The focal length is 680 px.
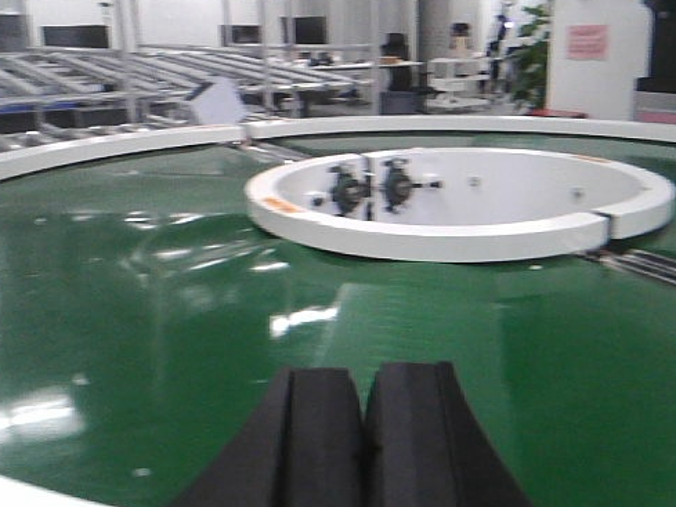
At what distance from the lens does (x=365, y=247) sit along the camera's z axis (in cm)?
77.3

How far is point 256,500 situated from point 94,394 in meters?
0.452

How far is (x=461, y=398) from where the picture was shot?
0.111 meters

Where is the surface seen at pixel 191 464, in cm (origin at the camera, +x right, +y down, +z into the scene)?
(-8.7, 12.6, 41.7)

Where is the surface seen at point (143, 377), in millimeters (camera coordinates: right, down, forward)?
(-145, 93, 524)

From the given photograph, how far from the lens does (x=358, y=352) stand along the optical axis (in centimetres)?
55.8

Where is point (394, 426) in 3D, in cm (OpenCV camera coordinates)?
(0.8, 2.5, 9.9)

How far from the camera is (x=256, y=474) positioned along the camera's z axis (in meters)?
0.091

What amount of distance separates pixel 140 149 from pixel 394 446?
145.9 centimetres

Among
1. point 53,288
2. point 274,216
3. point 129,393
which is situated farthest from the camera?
point 274,216

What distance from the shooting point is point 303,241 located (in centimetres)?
82.3

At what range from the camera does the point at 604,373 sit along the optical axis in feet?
1.689

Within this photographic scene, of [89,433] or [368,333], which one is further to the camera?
[368,333]

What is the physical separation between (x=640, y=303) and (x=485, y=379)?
23.0cm

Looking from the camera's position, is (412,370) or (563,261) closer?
(412,370)

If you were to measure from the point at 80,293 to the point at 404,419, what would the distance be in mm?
652

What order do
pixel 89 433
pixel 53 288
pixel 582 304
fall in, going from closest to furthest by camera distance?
1. pixel 89 433
2. pixel 582 304
3. pixel 53 288

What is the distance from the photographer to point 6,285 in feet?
2.365

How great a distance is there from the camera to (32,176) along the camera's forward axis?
4.128 ft

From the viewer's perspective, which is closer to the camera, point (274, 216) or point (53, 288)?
point (53, 288)

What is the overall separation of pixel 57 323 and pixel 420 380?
578mm

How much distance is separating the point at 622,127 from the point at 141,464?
1495mm

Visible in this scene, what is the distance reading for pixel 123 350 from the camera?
1.872ft
